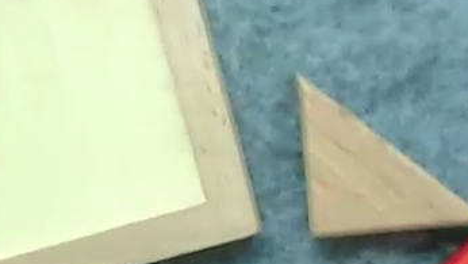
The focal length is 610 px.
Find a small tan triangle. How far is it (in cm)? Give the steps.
Location: (365, 188)
Edges: (325, 236), (394, 147)
Size in pixels = sqrt((394 - 325)^2 + (236 - 147)^2) = 113 px
Real size ≈ 2.2 cm
Depth = focal length * real size / size in pixels = 610 * 2.2 / 113 = 11.9 cm
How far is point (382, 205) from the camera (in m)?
0.122
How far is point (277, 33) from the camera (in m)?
0.136
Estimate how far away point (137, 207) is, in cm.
14.2
